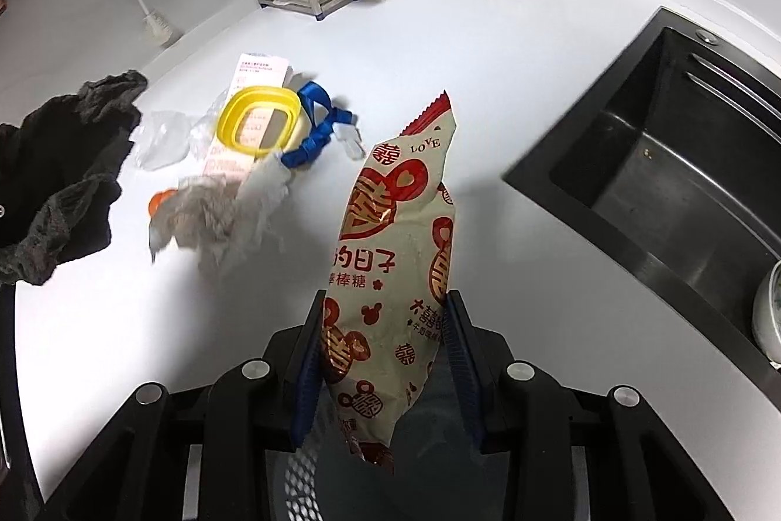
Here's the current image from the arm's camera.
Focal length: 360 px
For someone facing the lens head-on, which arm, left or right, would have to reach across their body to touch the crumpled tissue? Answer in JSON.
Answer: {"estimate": "left"}
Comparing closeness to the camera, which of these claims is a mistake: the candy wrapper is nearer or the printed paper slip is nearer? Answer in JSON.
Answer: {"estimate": "the printed paper slip is nearer"}
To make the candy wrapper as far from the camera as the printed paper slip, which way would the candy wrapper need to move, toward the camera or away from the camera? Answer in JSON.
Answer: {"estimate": "away from the camera"}
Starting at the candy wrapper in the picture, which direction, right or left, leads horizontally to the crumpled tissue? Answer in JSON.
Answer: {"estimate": "left"}
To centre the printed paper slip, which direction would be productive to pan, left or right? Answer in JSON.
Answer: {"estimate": "left"}
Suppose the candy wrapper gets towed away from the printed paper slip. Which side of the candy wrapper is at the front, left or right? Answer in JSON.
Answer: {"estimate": "right"}
